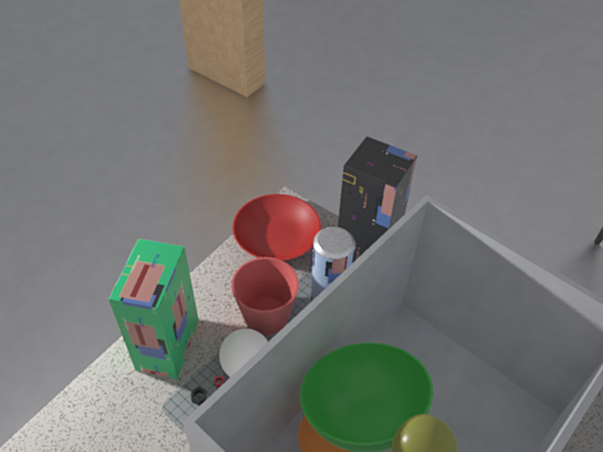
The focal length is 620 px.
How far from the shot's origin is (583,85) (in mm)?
2376

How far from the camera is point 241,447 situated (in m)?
0.686

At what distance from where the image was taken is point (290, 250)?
95.8 centimetres

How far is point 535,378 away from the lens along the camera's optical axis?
2.568 feet

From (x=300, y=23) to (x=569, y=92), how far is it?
3.635 ft

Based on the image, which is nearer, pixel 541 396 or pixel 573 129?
pixel 541 396

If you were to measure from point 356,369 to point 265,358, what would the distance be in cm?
16.3

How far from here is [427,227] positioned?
76.0 centimetres

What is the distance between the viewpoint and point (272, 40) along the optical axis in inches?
99.86

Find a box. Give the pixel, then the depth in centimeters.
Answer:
[155, 307], 69.1 centimeters

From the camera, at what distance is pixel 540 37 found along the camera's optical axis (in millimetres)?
2589

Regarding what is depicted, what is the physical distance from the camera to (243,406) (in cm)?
62.2

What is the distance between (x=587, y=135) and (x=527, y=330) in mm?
1676

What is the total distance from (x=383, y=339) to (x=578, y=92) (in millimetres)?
1870

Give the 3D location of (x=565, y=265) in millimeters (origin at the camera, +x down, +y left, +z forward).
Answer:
(113, -762, 1806)

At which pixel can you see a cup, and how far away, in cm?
(265, 293), 89.1 cm

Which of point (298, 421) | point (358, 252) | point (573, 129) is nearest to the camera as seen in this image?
point (298, 421)

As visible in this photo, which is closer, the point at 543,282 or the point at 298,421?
the point at 543,282

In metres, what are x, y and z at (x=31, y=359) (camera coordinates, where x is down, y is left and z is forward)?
(0.339, 0.685, 1.571)

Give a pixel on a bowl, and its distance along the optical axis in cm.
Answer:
[276, 226], 99.0 cm
